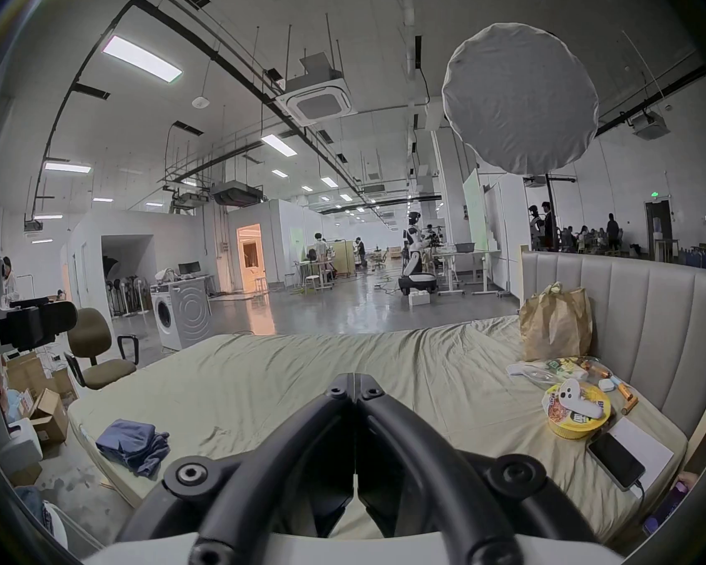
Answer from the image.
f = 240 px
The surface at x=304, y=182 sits 308.3 inches from the camera.
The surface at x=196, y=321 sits 99.8 inches from the camera.
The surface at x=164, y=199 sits 238.0 inches from the camera.
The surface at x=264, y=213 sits 292.0 inches from the camera.
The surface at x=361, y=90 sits 190.0 inches from the camera.
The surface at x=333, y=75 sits 97.0 inches from the camera.
